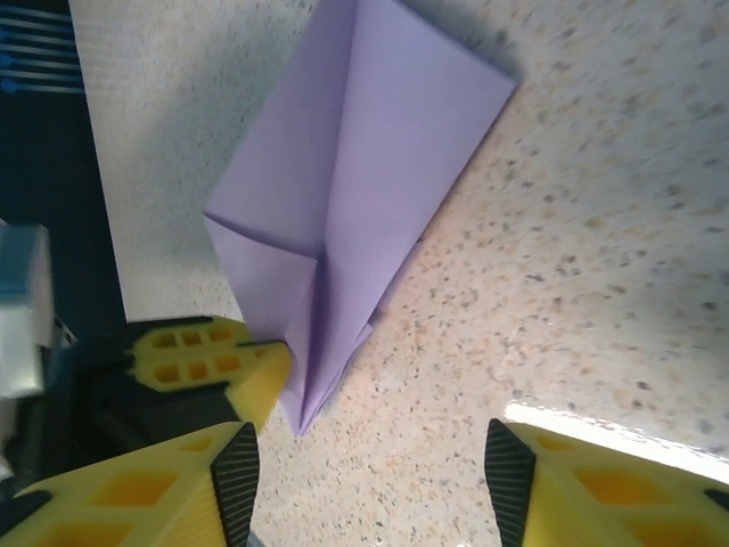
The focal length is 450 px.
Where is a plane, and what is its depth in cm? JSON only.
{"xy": [360, 158], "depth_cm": 17.0}
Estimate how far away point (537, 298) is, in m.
0.129
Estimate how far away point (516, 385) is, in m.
0.139
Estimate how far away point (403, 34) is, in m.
0.149
